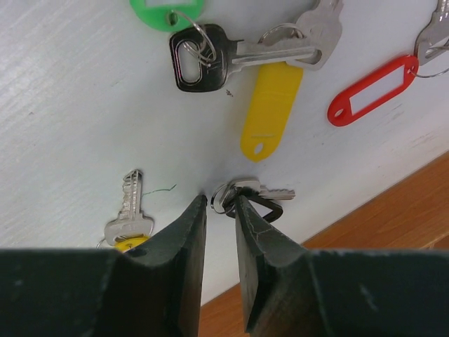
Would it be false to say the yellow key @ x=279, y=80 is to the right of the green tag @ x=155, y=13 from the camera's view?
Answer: no
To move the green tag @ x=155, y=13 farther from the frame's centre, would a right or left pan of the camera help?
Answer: right
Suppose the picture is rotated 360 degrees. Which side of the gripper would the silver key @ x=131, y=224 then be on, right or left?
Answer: left
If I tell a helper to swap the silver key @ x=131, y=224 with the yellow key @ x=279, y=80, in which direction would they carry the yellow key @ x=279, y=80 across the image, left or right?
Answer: left
